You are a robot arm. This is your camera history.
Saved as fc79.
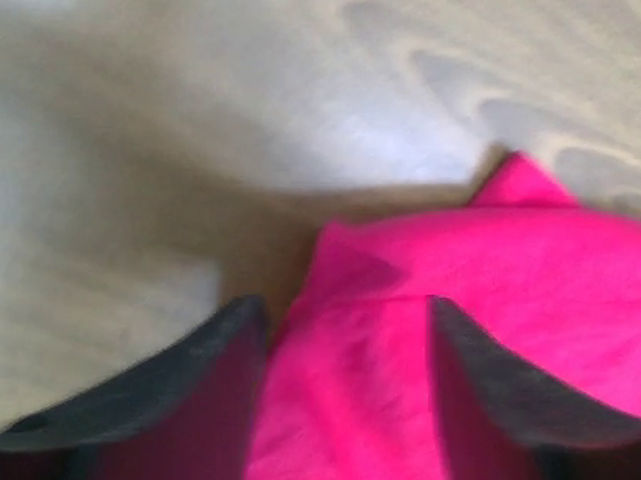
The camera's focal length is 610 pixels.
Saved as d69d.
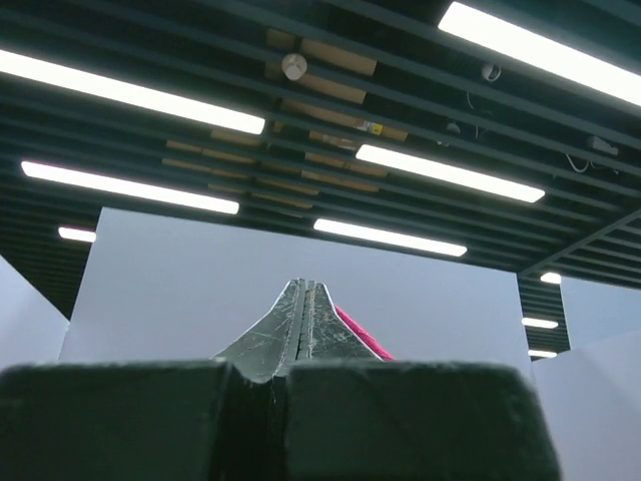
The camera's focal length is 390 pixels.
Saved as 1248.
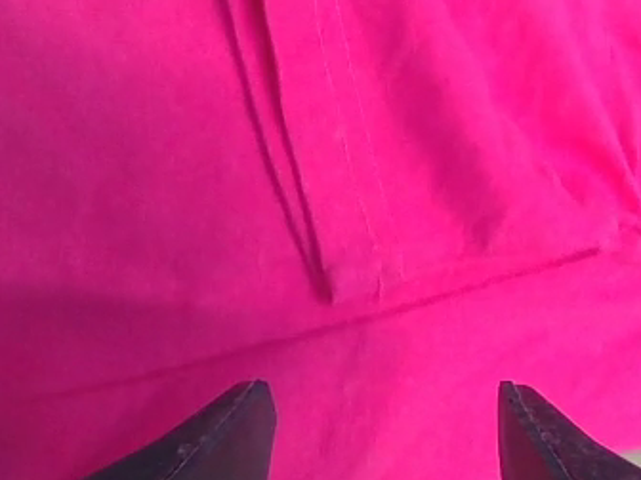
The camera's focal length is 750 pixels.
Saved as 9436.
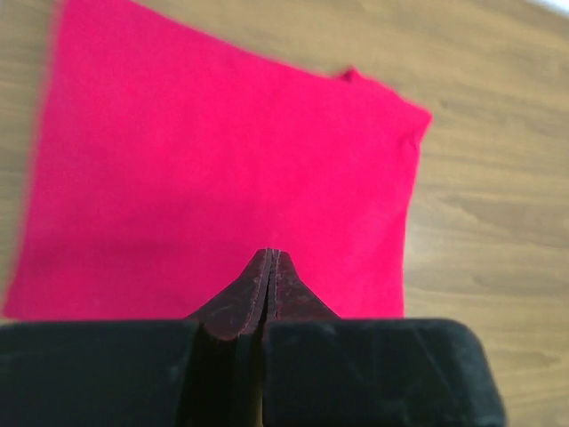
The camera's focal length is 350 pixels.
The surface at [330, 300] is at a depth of 26.0 cm.
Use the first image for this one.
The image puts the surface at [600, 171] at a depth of 20.1 cm.
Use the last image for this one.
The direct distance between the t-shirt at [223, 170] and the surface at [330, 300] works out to 12.4 cm.
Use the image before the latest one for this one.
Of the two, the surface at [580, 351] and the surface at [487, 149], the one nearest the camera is the surface at [487, 149].
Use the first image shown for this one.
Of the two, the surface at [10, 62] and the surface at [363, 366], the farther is the surface at [363, 366].
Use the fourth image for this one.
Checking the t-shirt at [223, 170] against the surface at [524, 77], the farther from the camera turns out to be the surface at [524, 77].
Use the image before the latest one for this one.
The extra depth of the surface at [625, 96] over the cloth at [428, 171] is 3.7 cm.
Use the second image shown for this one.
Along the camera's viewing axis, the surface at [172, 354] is 87.2 cm out.
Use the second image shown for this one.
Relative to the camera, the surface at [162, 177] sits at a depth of 250.6 cm.
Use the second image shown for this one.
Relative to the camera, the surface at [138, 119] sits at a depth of 213.4 cm.
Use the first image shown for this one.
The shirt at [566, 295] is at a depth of 19.5 cm.
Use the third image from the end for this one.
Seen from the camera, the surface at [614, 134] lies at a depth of 204.3 cm.
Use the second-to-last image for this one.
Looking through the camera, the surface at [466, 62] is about 20.3 cm away.
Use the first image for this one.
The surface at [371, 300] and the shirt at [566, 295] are 7.0 cm apart.
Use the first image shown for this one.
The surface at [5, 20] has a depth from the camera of 13.7 cm.
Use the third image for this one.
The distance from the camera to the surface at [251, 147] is 18.8 cm.
